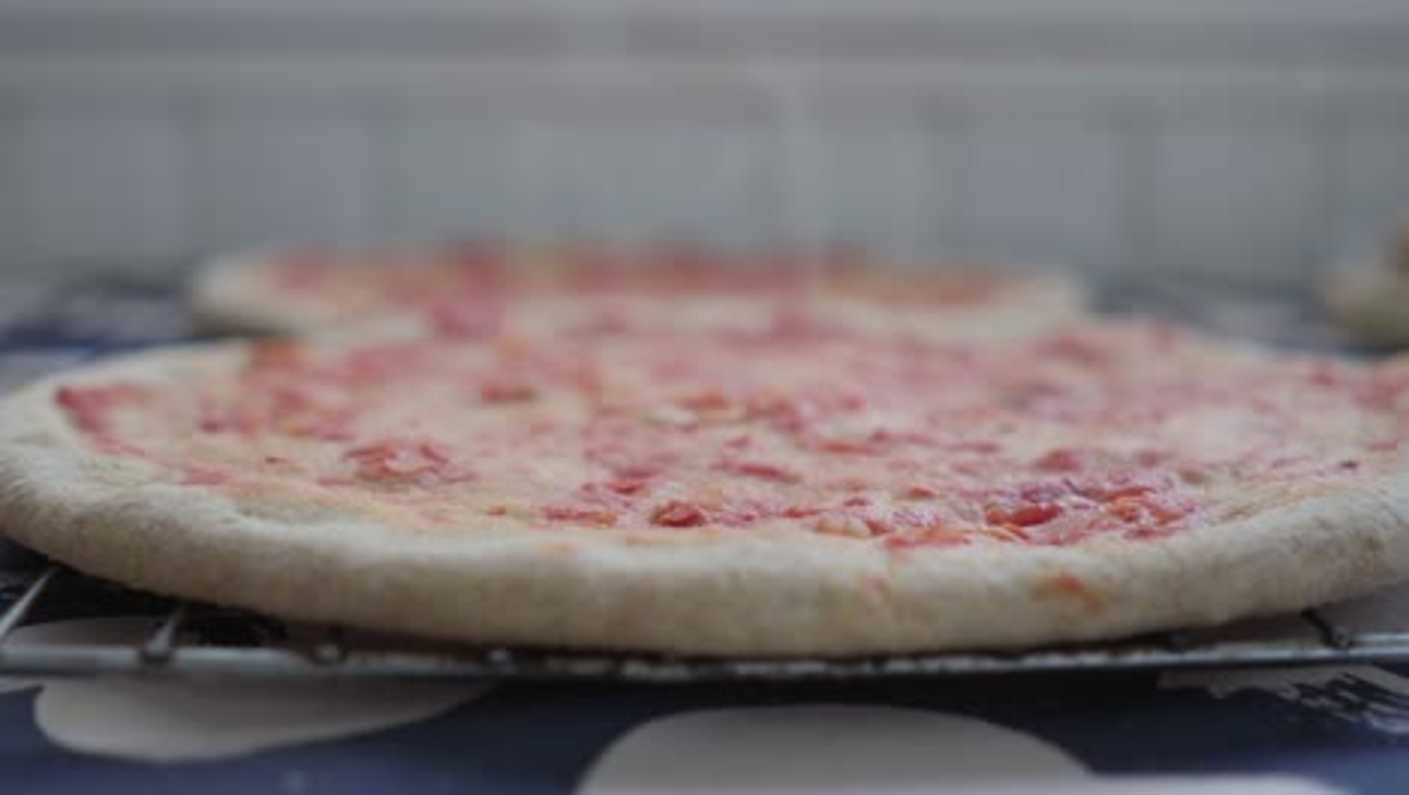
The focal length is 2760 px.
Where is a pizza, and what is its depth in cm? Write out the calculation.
Position in the image: (612, 293)
Edges: (191, 293), (1076, 293)
Span in pixels = 1076 − 191 = 885 px
Real span ≈ 27.5 cm
Distance from the camera = focal length × real span ÷ span in pixels = 2760 × 27.5 ÷ 885 = 85.8 cm
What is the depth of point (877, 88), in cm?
101.9
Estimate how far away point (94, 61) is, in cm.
100.0
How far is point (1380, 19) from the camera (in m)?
1.009
